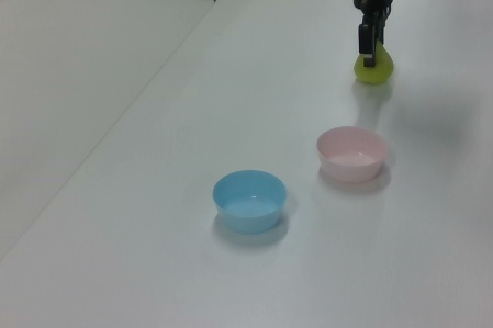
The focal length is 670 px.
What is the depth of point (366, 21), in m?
1.280
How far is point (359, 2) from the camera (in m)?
1.269
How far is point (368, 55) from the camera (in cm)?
131.3
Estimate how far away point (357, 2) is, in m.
1.275
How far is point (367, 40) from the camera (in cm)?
127.1
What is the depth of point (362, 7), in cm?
126.9
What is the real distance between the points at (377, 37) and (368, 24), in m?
0.043
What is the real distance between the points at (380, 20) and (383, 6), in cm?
3.6
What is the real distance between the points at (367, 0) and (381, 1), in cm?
2.6
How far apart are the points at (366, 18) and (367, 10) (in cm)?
1.6
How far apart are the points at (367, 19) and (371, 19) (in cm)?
0.8
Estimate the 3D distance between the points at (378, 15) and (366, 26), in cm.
5.6
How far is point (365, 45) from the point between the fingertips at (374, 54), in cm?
7.1
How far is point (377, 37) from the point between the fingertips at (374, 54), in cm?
7.6
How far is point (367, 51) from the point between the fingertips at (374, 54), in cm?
8.7
